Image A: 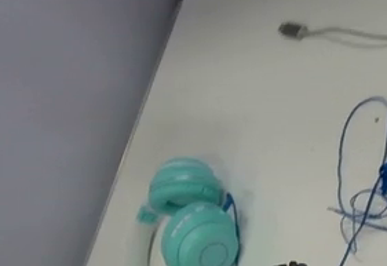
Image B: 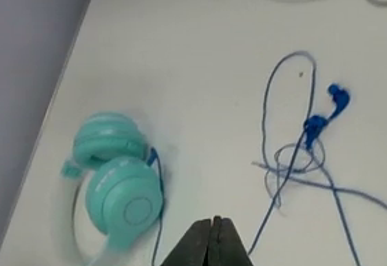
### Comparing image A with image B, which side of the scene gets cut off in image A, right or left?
right

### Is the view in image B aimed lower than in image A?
yes

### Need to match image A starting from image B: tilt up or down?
up

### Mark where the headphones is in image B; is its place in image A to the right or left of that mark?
right

